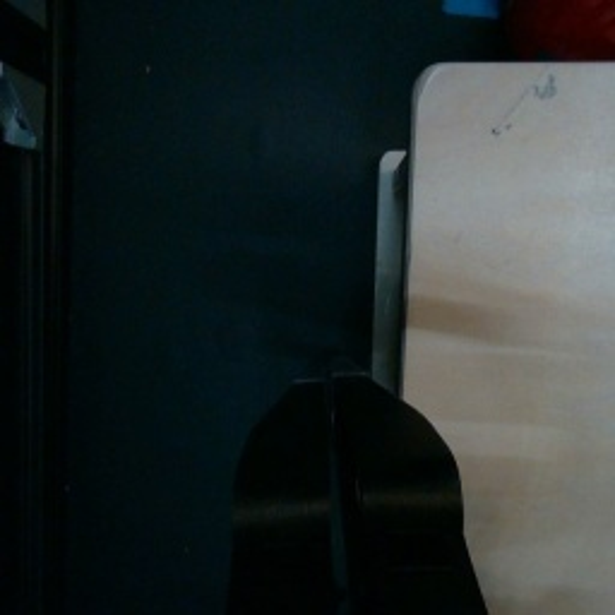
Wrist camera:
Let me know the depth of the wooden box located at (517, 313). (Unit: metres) approximately 0.134 m
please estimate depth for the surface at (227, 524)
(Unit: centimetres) approximately 26.5 cm
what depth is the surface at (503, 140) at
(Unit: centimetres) approximately 12.9 cm
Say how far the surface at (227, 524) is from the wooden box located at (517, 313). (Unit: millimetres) approximately 219 mm
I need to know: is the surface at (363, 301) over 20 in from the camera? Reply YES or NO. NO
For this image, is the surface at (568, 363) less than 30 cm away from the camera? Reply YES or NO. YES
